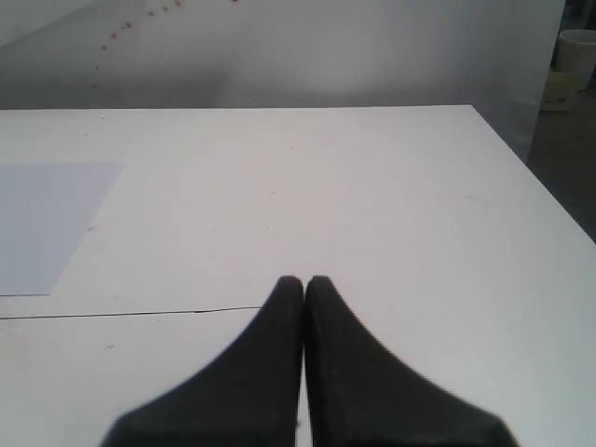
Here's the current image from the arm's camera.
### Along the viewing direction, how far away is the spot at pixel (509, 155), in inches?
21.9in

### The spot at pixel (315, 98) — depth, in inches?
28.8in

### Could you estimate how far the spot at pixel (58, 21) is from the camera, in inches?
26.6in

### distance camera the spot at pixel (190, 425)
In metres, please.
0.053m

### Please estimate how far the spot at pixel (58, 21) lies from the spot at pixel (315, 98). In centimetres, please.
39.3cm

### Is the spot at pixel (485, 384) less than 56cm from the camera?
yes

